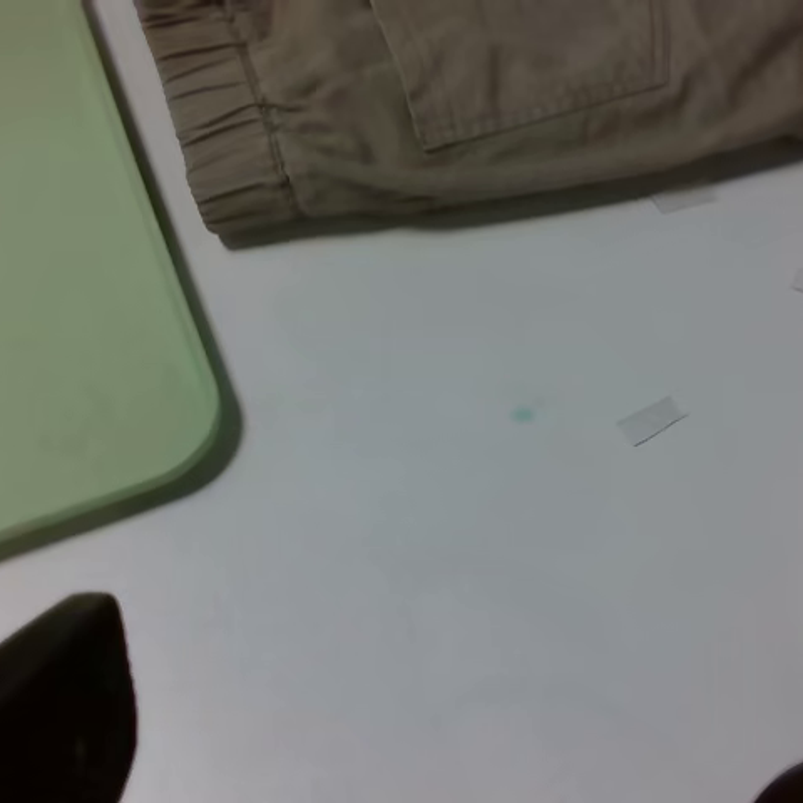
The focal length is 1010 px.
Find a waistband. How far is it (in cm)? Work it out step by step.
Pixel: (226, 134)
Endpoints: (175, 125), (263, 99)
Apparent size = √((263 - 175)² + (125 - 99)²) = 92 px
Actual size ≈ 4.1 cm
Depth = focal length · actual size / apparent size = 1010 · 4.1 / 92 = 45.0 cm
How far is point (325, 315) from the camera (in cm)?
45.2
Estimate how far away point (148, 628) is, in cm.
37.2
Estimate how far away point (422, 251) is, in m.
0.473
